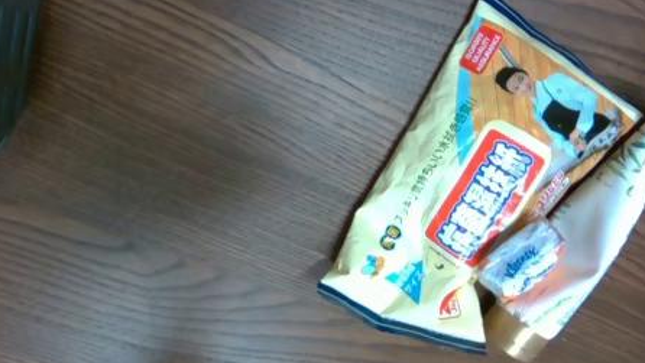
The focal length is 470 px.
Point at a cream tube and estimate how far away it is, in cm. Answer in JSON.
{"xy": [593, 219], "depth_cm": 33.3}
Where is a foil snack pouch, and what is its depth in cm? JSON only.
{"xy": [519, 122], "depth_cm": 32.2}
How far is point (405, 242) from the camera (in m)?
0.340
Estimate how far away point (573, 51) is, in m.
0.327
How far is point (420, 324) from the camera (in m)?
0.356
